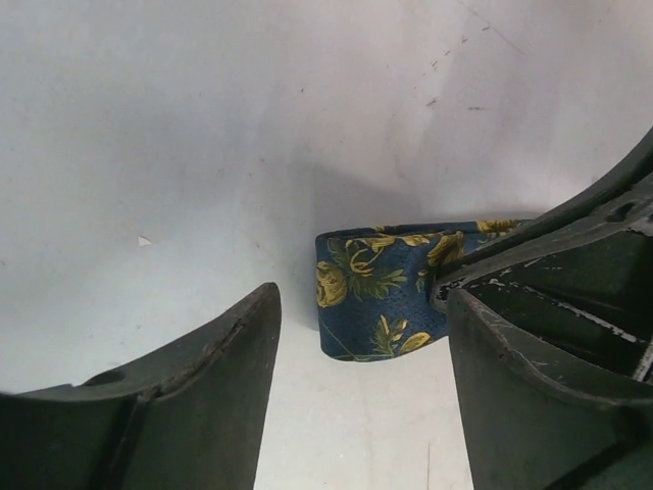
[request] Find how much deeper pixel (604, 47) is than pixel (8, 458) in this image. A rough figure will do.
[reply] 247 mm
[request] Pick the farther one: pixel (177, 131) or pixel (185, 399).
[reply] pixel (177, 131)
[request] Which sits closer to the camera, pixel (262, 209) or pixel (14, 319), in this frame?
[reply] pixel (14, 319)
[request] In this picture, how far from the camera is pixel (619, 112)? A rough figure will do.
[reply] 303 mm
[request] Straight-line distance, pixel (185, 399) to pixel (619, 112)? A rough figure will do.
[reply] 353 mm
